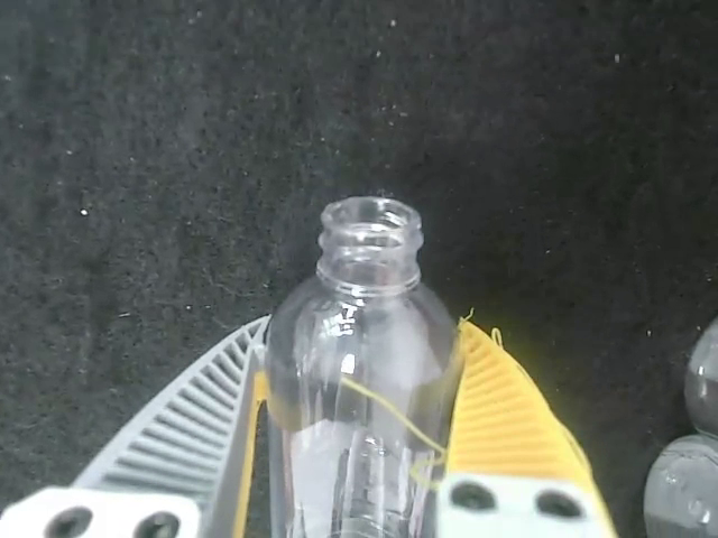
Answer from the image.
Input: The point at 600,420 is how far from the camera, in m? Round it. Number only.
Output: 0.15
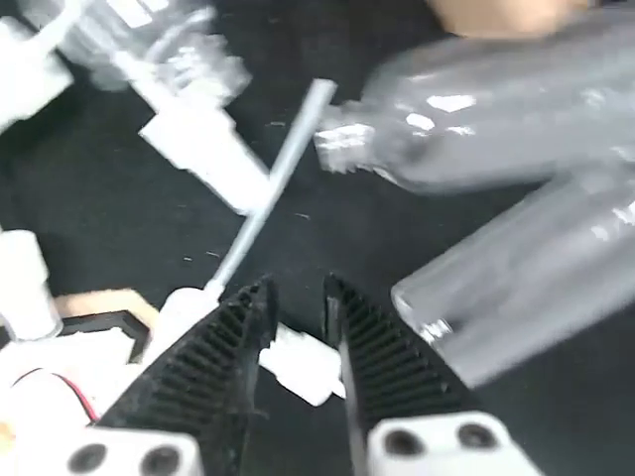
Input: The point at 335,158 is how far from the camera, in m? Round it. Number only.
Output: 0.14
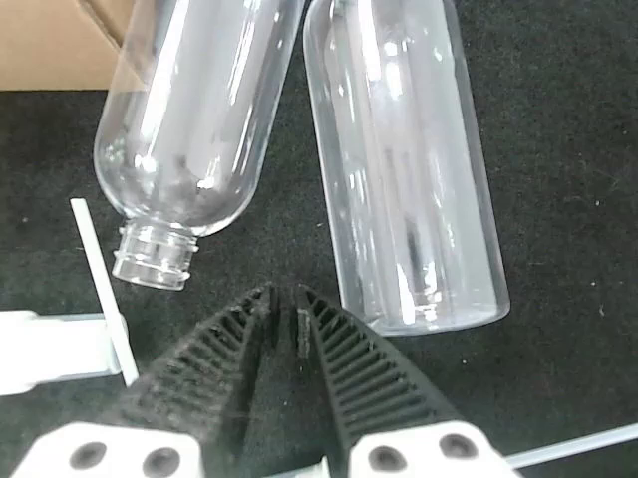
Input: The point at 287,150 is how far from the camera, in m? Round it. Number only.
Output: 0.14
